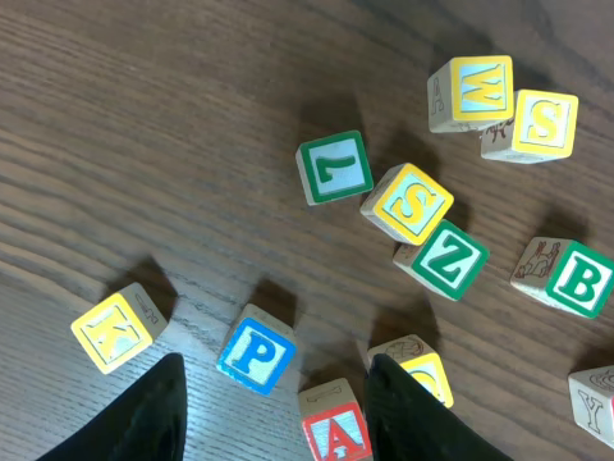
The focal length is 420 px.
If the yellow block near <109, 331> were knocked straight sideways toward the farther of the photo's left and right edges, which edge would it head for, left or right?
Right
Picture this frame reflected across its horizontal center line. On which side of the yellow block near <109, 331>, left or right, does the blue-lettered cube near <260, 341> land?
Right
